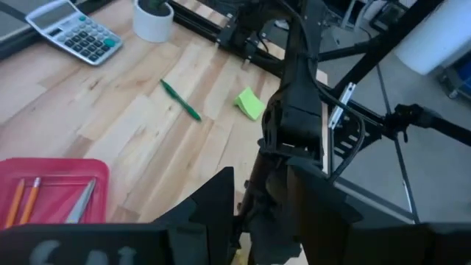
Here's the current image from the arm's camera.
- Move the end effector until it points at the orange pencil at pixel <20, 188> — how far in each direction, sideways and vertical? (in cm) Answer in a sentence.
- Adjust 32.5 cm to the left and 13.3 cm down.
- how far ahead along the gripper direction is the orange pencil at pixel <20, 188>
(in cm) Tell me briefly.
- Roughly 19.6 cm ahead of the tips.
- Which way, and how far, should the hand shift sideways to be centered on the red case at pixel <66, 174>? (in cm) Tell me briefly.
- Roughly 28.1 cm to the left.
- How far is the red case from where the picture was taken? (in cm) Tell me briefly.
- 37.2 cm.
